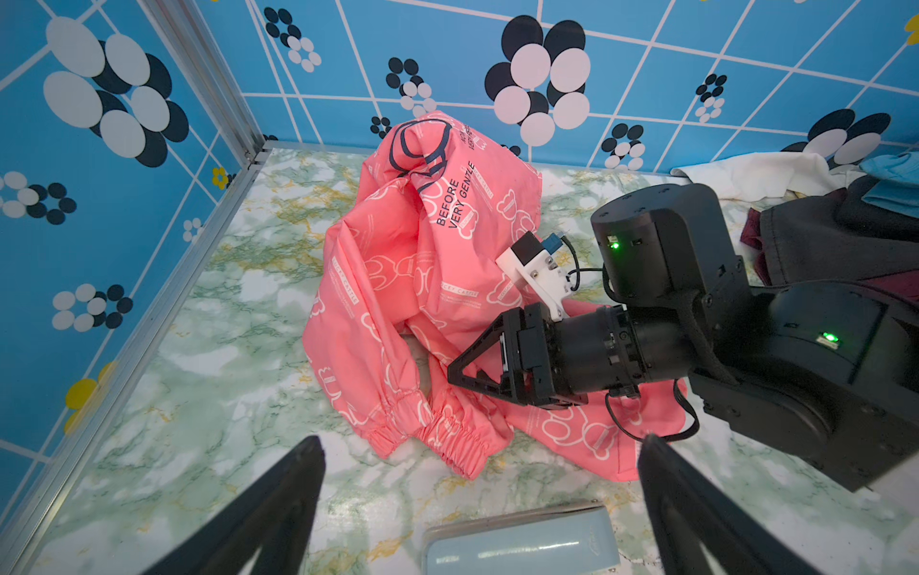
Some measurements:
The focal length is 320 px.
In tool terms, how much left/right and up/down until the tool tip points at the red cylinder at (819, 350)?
The camera can't see the red cylinder from here.

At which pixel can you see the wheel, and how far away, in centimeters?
I can't answer that: there isn't a wheel in the photo.

